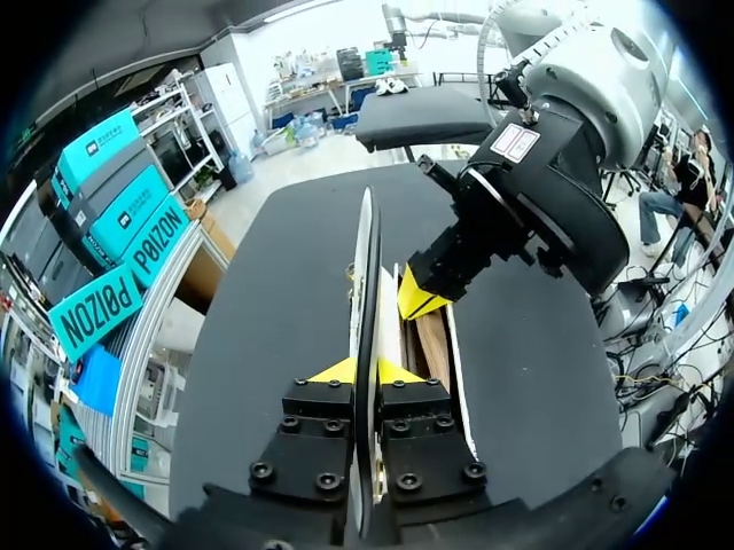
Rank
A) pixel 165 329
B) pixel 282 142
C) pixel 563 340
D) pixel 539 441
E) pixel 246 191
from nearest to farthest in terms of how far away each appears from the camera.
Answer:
1. pixel 539 441
2. pixel 563 340
3. pixel 165 329
4. pixel 246 191
5. pixel 282 142

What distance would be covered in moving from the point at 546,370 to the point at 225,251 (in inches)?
48.03

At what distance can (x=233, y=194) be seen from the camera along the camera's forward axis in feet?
9.510

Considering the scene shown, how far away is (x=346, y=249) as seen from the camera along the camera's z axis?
1.503 ft

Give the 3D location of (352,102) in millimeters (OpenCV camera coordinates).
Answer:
(-232, -2896, 3383)

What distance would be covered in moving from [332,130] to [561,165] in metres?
4.271

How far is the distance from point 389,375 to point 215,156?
3.872 metres

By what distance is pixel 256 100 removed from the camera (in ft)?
10.329

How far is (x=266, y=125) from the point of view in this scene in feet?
11.707

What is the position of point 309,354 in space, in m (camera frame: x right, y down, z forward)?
(-0.083, 0.118, 0.332)

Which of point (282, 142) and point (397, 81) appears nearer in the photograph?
point (397, 81)

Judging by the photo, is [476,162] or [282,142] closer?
[476,162]

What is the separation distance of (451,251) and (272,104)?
473.3 centimetres

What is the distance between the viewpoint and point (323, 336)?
1.137 feet

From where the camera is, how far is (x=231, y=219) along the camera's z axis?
7.858 ft

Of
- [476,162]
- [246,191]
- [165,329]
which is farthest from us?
[246,191]

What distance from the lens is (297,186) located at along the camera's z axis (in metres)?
0.689

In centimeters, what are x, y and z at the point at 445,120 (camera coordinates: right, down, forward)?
(33.6, -64.6, 84.5)

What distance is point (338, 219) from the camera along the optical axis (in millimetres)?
527

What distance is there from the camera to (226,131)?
2807 mm

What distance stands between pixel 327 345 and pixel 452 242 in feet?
0.815

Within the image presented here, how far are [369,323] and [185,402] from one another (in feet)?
1.444

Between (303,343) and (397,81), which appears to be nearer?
(303,343)
